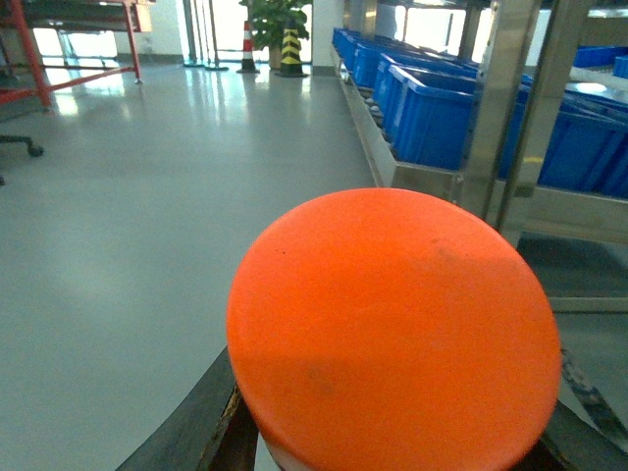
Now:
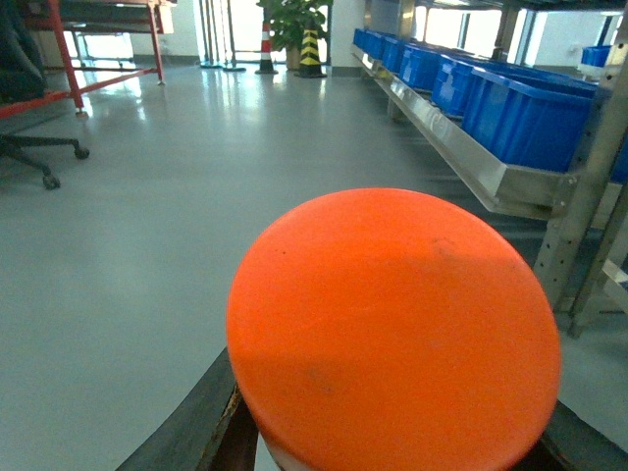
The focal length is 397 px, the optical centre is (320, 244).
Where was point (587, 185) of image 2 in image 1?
[473, 183]
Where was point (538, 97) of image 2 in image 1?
[425, 94]
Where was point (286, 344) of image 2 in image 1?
moved
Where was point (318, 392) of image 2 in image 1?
moved
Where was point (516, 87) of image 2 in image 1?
[411, 85]
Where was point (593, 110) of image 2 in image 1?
[472, 107]
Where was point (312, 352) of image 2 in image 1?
moved
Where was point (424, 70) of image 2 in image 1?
[369, 68]
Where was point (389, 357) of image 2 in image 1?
moved
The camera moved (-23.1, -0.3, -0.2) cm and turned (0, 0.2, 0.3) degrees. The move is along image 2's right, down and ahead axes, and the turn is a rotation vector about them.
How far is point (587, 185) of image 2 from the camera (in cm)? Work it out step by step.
In image 1: (473, 183)
Lens distortion: small
Without the rotation = (473, 183) rotated by (0, -0.2, -0.3) degrees = (471, 182)
Parallax in x = 471 - 587 = -116 px
Pixels from centre = 471 - 320 = 151 px
Depth = (focal length * move right - pixels from centre * move ahead) / parallax = (397 * (-23.1) - 151 * (-0.2)) / (-116) = (-9170.7 - (-30.2)) / (-116) = -9140.5 / (-116) = 78.8 cm
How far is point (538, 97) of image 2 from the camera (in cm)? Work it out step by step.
In image 1: (425, 94)
Lens distortion: small
Without the rotation = (425, 94) rotated by (0, -0.2, -0.3) degrees = (423, 94)
Parallax in x = 423 - 538 = -115 px
Pixels from centre = 423 - 320 = 103 px
Depth = (focal length * move right - pixels from centre * move ahead) / parallax = (397 * (-23.1) - 103 * (-0.2)) / (-115) = (-9170.7 - (-20.6)) / (-115) = -9150.1 / (-115) = 79.6 cm
